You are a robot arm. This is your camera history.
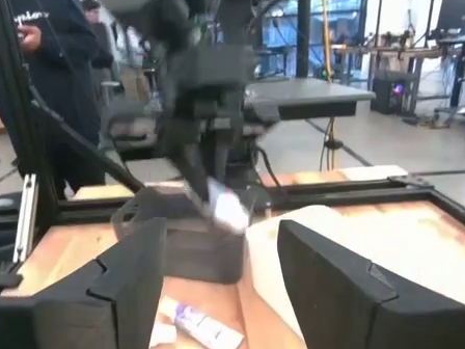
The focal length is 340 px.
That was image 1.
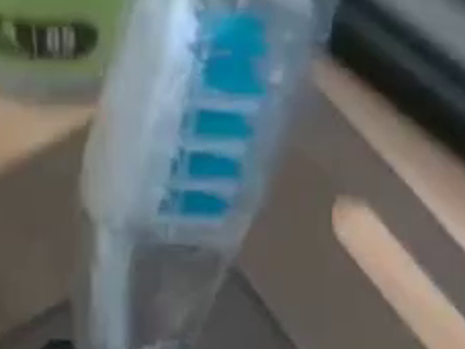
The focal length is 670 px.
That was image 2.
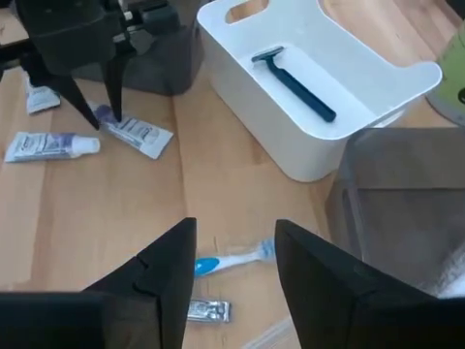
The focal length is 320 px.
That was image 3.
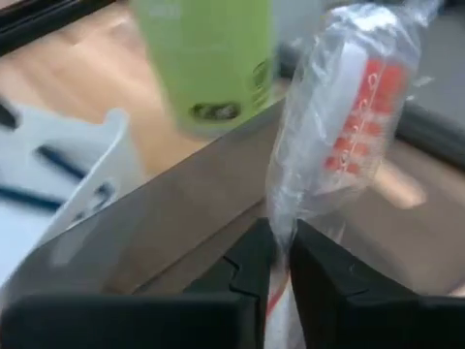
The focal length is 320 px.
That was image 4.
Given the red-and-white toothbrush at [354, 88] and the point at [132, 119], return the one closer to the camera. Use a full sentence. Of the two, the red-and-white toothbrush at [354, 88] and the point at [132, 119], the one nearest the camera is the red-and-white toothbrush at [354, 88].
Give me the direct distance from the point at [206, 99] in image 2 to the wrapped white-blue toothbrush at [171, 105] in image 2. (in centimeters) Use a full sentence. Taking depth into account, the point at [206, 99] in image 2 and the wrapped white-blue toothbrush at [171, 105] in image 2 are 0.5 centimeters apart.
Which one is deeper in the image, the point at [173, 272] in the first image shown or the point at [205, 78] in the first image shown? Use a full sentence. Of the point at [205, 78] in the first image shown and the point at [173, 272] in the first image shown, the more distant from the viewpoint is the point at [173, 272] in the first image shown.
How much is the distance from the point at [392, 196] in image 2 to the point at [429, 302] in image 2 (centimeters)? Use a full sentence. The actual distance between the point at [392, 196] in image 2 and the point at [429, 302] in image 2 is close to 4.0 centimeters.
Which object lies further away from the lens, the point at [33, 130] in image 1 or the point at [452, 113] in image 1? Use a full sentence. Of the point at [33, 130] in image 1 and the point at [452, 113] in image 1, the one sitting further away is the point at [452, 113] in image 1.
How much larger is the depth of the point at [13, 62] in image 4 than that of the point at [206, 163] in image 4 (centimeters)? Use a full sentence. Relative to the camera, the point at [13, 62] in image 4 is deeper than the point at [206, 163] in image 4 by 22.4 centimeters.
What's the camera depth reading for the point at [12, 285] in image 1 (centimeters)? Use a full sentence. By my estimate, the point at [12, 285] in image 1 is 45.0 centimeters from the camera.
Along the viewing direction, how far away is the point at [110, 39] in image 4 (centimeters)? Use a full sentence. The distance between the lens and the point at [110, 39] in image 4 is 42.4 centimeters.
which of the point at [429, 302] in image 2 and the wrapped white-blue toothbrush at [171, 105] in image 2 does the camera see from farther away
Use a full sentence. Between the point at [429, 302] in image 2 and the wrapped white-blue toothbrush at [171, 105] in image 2, the more distant from the lens is the point at [429, 302] in image 2.
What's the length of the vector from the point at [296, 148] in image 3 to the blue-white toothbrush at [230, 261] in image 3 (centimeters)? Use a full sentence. The distance separating the point at [296, 148] in image 3 and the blue-white toothbrush at [230, 261] in image 3 is roughly 10.8 centimeters.
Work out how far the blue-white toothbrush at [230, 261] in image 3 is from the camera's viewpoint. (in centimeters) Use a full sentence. Seen from the camera, the blue-white toothbrush at [230, 261] in image 3 lies at a depth of 25.9 centimeters.
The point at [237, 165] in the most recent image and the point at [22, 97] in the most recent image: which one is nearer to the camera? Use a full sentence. Between the point at [237, 165] in the most recent image and the point at [22, 97] in the most recent image, the lens is nearest to the point at [237, 165] in the most recent image.
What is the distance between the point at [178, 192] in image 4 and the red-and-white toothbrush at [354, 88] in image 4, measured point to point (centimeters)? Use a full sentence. Taking depth into account, the point at [178, 192] in image 4 and the red-and-white toothbrush at [354, 88] in image 4 are 13.2 centimeters apart.
